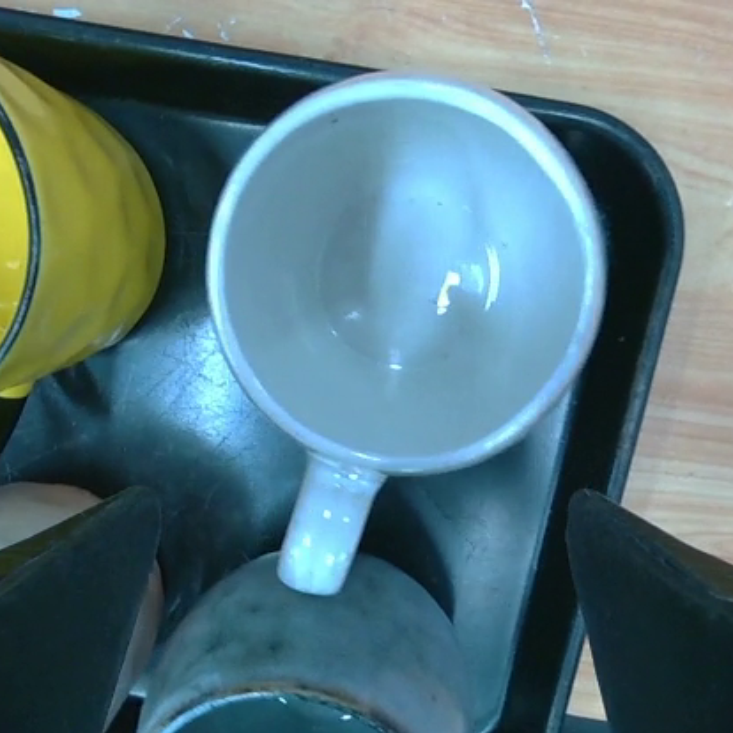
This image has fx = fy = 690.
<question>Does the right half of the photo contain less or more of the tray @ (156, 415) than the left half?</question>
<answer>less</answer>
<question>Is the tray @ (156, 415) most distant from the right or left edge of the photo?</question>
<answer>right</answer>
